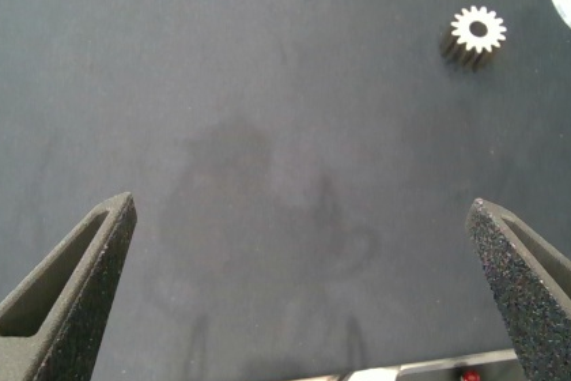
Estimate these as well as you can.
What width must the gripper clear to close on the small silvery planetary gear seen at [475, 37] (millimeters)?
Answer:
39 mm
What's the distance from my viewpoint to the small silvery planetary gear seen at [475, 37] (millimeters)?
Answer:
340 mm
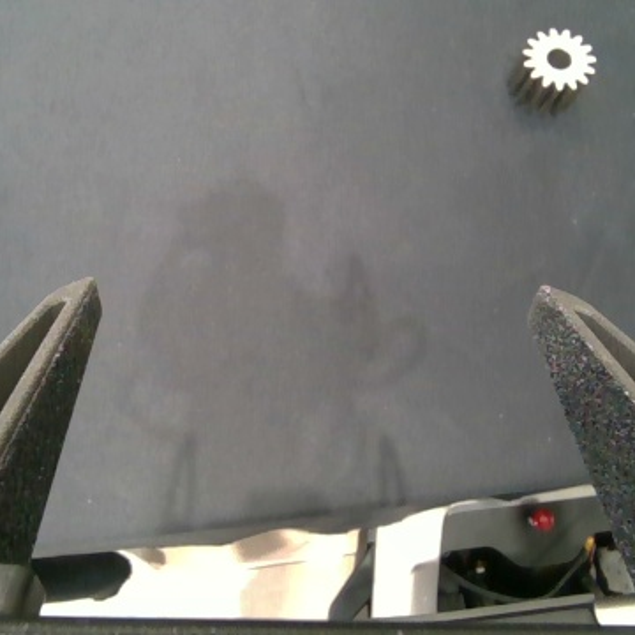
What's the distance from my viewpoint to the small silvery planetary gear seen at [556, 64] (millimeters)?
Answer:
346 mm
